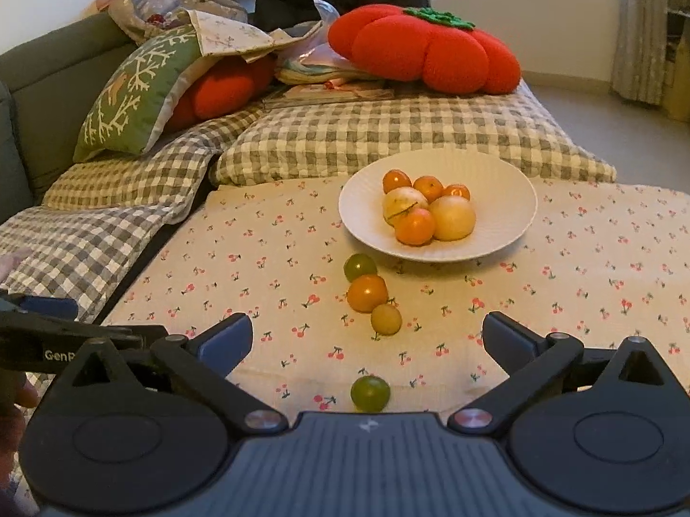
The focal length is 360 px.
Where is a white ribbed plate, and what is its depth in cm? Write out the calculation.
Pixel: (504, 200)
Edges: (338, 205), (537, 205)
Size in the image = 537 - 338 = 199 px
Actual size: about 20.6 cm
Distance = focal length * actual size / size in the image = 360 * 20.6 / 199 = 37.3 cm
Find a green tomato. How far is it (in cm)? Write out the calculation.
Pixel: (360, 265)
Edges: (343, 270), (373, 261)
Size in the image = sqrt((373 - 343)^2 + (270 - 261)^2) = 31 px
Actual size: about 3.0 cm
Distance = focal length * actual size / size in the image = 360 * 3.0 / 31 = 34.8 cm
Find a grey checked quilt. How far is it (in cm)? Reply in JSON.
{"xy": [318, 139], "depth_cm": 49.9}
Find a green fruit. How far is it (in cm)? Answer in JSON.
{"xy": [371, 392], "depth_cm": 22.7}
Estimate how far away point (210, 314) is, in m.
0.328
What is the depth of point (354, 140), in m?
0.490
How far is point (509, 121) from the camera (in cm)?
46.7
